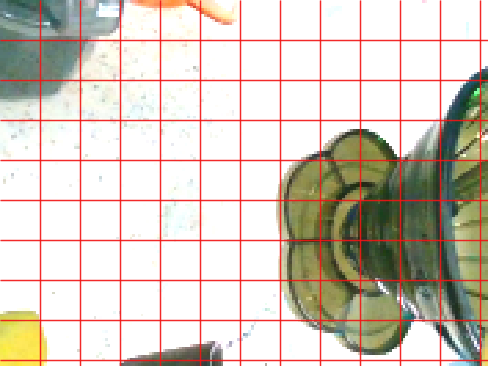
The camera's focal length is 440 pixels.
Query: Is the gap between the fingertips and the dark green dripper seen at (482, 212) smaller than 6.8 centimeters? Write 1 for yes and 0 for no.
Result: 0
